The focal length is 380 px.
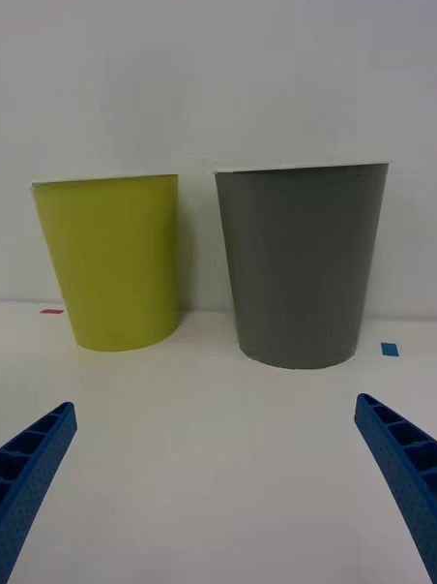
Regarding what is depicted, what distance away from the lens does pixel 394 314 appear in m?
0.59

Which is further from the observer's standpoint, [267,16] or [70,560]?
[267,16]

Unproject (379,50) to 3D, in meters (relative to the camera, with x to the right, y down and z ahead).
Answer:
(0.201, -0.301, 0.476)

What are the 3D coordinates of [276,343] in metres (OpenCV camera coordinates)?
(0.067, 0.060, 0.445)

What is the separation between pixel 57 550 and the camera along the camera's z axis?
24.0cm

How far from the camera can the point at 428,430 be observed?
1.095ft

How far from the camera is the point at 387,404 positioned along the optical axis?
0.38 meters

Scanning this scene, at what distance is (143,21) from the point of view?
53.0 cm

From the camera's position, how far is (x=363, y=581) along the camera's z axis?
0.702 ft

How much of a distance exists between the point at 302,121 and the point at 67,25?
0.37 metres

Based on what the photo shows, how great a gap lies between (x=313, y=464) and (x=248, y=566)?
0.330ft

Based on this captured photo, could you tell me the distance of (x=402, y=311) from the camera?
58.3 centimetres

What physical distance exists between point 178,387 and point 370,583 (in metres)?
0.26

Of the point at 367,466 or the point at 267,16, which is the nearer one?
the point at 367,466

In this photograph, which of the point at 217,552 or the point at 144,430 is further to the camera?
the point at 144,430

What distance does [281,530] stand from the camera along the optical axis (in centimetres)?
24.7

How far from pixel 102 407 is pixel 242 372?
16.1cm
